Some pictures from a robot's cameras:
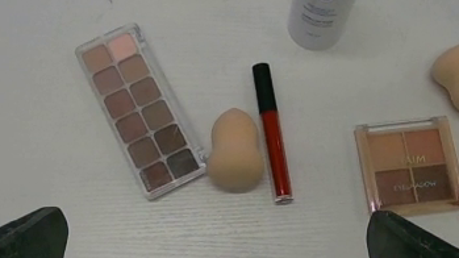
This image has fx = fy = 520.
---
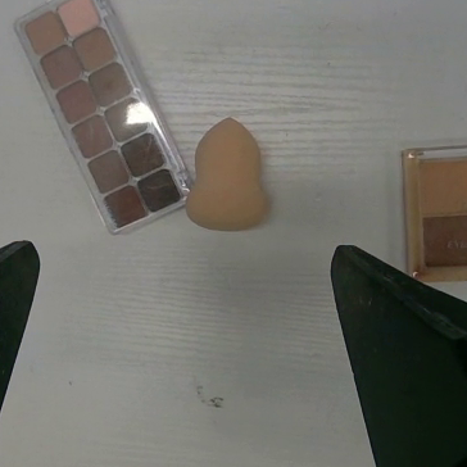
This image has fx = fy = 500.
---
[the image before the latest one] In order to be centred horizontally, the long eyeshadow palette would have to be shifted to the right.
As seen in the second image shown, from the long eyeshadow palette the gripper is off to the right.
